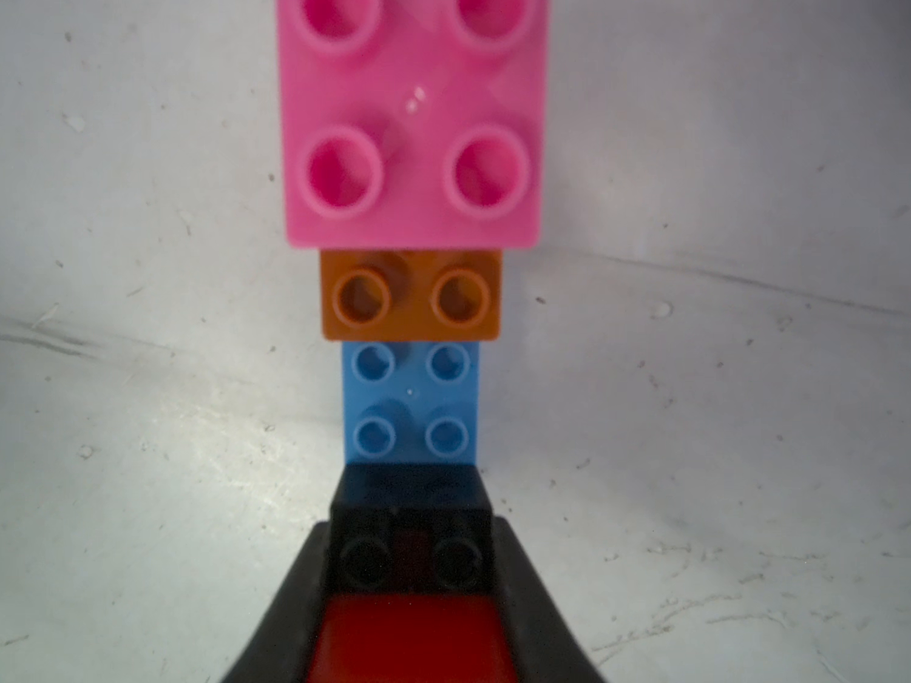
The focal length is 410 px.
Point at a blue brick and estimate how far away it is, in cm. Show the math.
Position in the image: (411, 383)
Opposite edges: (344, 403), (476, 403)
Span in the image = 476 - 344 = 132 px
True span ≈ 2.9 cm
Depth = focal length × true span / span in the image = 410 × 2.9 / 132 = 9.0 cm
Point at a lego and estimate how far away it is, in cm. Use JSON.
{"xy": [391, 295], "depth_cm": 7.3}
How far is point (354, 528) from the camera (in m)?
0.077
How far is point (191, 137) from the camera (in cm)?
10.1
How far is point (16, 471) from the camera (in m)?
0.116
